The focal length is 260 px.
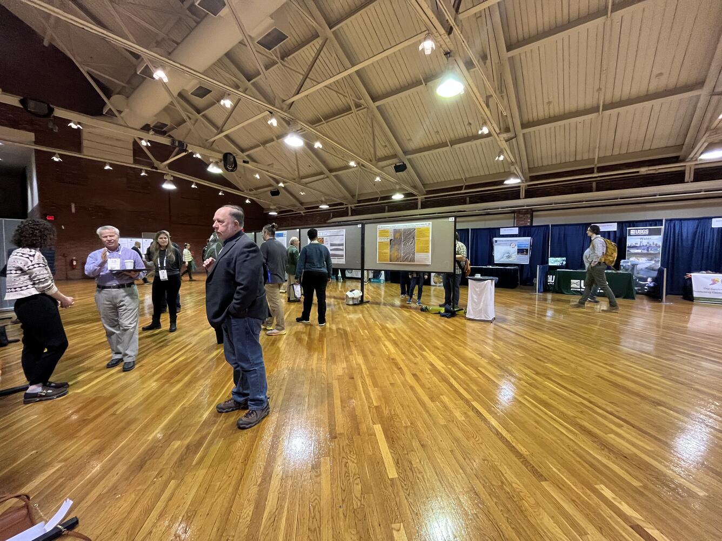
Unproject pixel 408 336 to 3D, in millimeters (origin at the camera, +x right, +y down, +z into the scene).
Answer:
(738, 1024, 4113)

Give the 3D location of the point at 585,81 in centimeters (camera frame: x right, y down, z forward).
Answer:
(524, -443, 616)

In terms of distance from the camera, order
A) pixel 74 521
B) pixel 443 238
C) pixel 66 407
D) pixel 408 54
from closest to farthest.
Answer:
pixel 74 521
pixel 66 407
pixel 443 238
pixel 408 54

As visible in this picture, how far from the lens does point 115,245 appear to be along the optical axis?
270cm

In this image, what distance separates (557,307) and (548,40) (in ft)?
19.2

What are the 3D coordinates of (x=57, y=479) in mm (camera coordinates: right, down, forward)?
(-1647, 1135, 1429)

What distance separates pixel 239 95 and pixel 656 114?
10.2 m

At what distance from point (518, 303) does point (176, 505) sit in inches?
310

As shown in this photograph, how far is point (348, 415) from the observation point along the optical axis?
2.04 m

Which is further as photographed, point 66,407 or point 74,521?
point 66,407

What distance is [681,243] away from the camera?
8.29 metres

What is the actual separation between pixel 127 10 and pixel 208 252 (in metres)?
6.89

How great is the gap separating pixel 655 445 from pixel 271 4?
6.97 meters

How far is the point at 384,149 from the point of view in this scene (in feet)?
32.5

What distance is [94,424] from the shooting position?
190 centimetres

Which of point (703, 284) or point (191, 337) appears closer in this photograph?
point (191, 337)

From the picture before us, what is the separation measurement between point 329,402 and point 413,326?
270 centimetres

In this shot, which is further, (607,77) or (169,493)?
(607,77)

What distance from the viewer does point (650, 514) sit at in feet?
4.10

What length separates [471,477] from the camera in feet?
4.82

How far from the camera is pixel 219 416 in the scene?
6.64 feet

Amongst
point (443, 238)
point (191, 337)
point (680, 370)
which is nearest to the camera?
point (680, 370)

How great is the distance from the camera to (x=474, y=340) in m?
3.90
